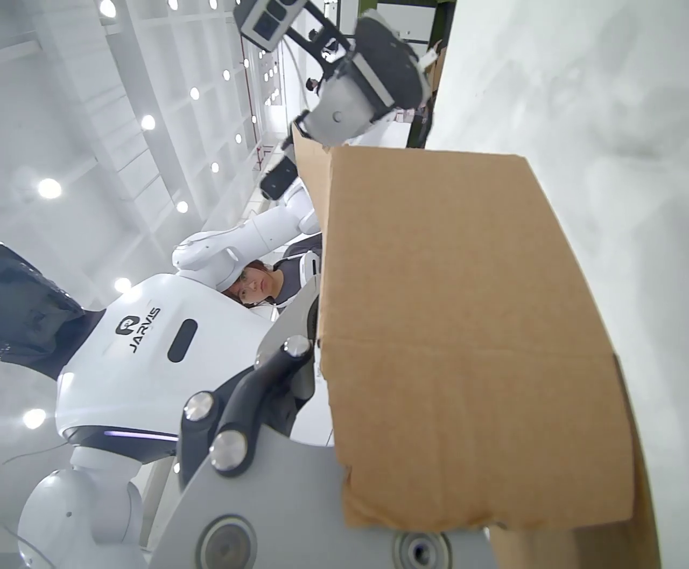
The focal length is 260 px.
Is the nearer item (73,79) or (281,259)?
(281,259)

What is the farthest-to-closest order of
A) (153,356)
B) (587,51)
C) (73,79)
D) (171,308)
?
(73,79) > (171,308) > (153,356) > (587,51)

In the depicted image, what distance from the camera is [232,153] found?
20.981 ft

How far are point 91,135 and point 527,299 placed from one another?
5.399 metres

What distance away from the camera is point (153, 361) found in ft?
1.115

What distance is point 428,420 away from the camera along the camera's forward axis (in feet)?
0.176

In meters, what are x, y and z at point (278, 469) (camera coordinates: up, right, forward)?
(-0.044, -0.013, 0.054)

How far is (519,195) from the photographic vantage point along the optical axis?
86 mm

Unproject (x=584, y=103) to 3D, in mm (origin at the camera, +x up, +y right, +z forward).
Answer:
(143, 217, 200)

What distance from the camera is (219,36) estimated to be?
5286mm

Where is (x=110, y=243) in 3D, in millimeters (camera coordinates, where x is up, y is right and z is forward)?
(394, -3620, 3963)

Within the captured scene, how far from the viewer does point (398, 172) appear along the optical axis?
9.3cm

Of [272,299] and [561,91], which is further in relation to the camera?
[272,299]

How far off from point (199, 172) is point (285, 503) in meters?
6.539

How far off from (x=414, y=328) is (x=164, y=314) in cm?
42.3

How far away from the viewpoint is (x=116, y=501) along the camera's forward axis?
302 mm

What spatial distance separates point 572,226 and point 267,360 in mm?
284

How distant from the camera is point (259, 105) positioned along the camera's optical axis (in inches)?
259.08

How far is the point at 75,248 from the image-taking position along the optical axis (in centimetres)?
348.3

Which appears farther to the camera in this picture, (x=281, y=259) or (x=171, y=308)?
(x=281, y=259)

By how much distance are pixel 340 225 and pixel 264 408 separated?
0.183 feet

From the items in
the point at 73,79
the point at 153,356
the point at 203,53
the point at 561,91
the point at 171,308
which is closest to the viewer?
the point at 561,91

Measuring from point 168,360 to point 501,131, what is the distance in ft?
1.813
